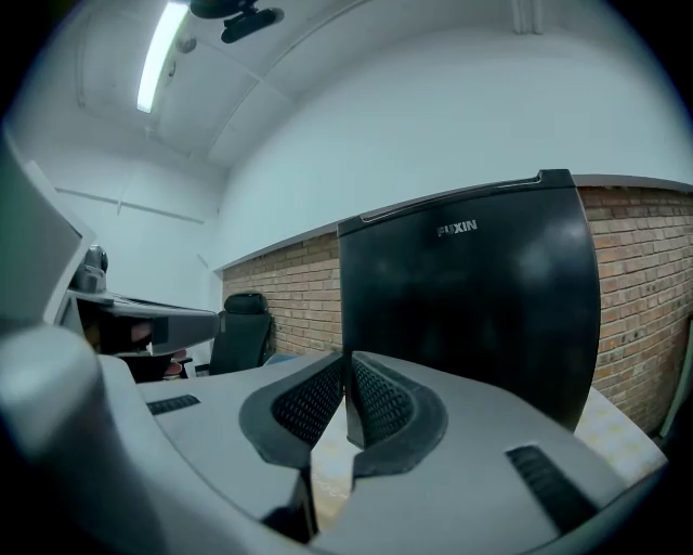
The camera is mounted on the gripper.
Q1. Estimate the camera's range to the fridge at (472, 304). In centimetres, please. Reply in plain English.
A1. Looking through the camera, the fridge at (472, 304) is about 18 centimeters away.

Q2. I'd like to know which is nearer the camera: the surface at (250, 331) or the surface at (487, 292). Reply in plain English.
A2. Checking the surface at (250, 331) against the surface at (487, 292), the one with less depth is the surface at (487, 292).

Q3. Can you tell me which is farther away, the surface at (225, 255) or the surface at (301, 266)? Reply in plain English.
A3. Out of the surface at (225, 255) and the surface at (301, 266), the one further from the camera is the surface at (225, 255).

Q4. distance between the surface at (250, 331) and the fridge at (472, 304) in centimetres? Reply in plain English.
A4. Measured point to point, the surface at (250, 331) and the fridge at (472, 304) are 133 centimeters apart.

Q5. At what distance from the camera does the surface at (402, 284) appear in centimetres? Reply in plain English.
A5. From the look of it, the surface at (402, 284) is 24 centimeters from the camera.

Q6. How far off is the surface at (402, 284) from the surface at (225, 255) in centimetres? Reply in plain English.
A6. The surface at (402, 284) lies at a distance from the surface at (225, 255) of about 205 centimeters.

Q7. Could you estimate how far the surface at (321, 129) is from the camera in centimetres? Reply in plain English.
A7. The surface at (321, 129) lies at roughly 94 centimeters from the camera.

Q8. Give me the depth of the surface at (279, 344). In centimetres, please. Reply in plain English.
A8. The camera is separated from the surface at (279, 344) by 114 centimeters.

